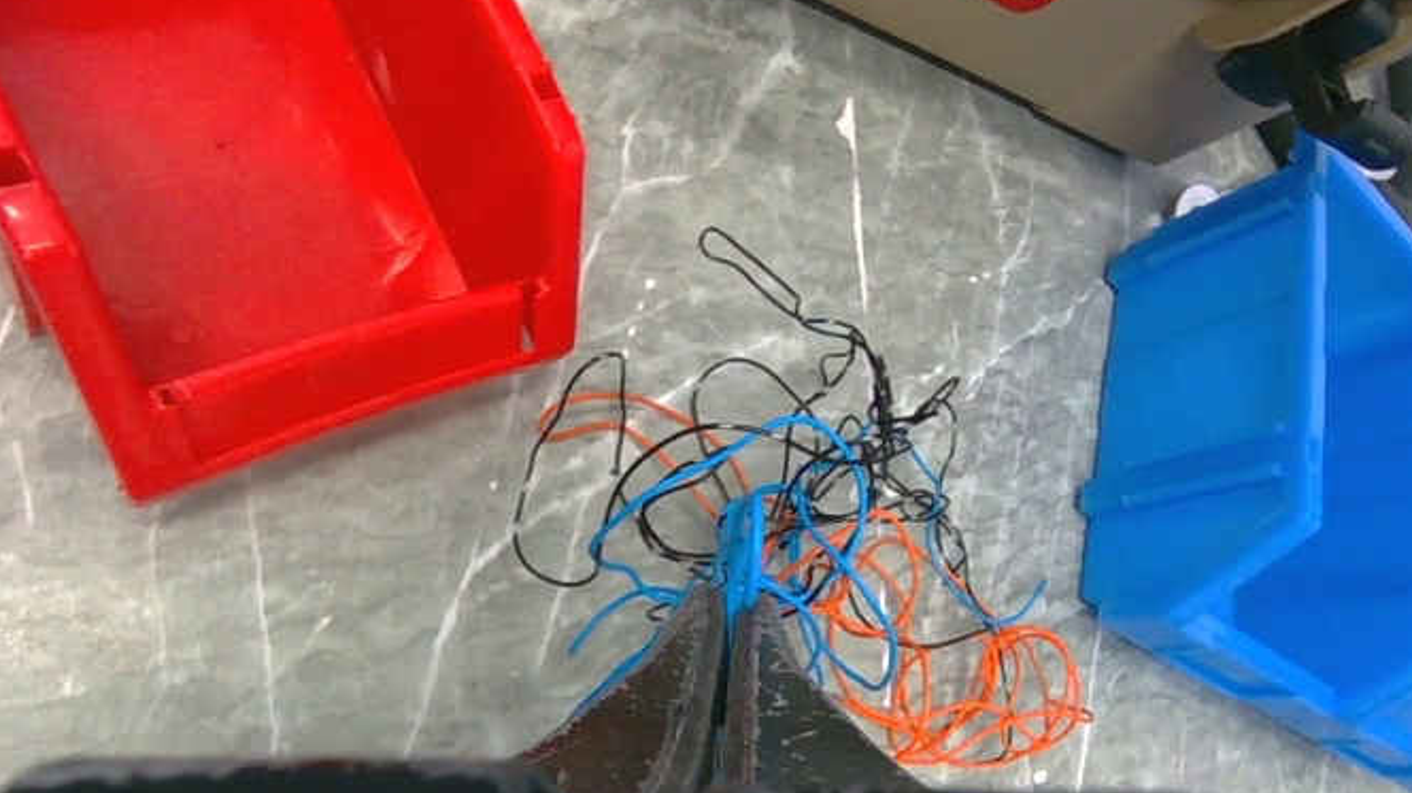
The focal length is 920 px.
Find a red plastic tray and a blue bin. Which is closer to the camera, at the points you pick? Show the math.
Red plastic tray: at (273, 160), depth: about 26.0 cm
Blue bin: at (1319, 394), depth: about 36.6 cm
Depths: 26.0 < 36.6
Closer: red plastic tray
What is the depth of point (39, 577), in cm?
21.6
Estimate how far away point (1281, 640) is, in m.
0.48
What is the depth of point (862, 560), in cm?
36.1
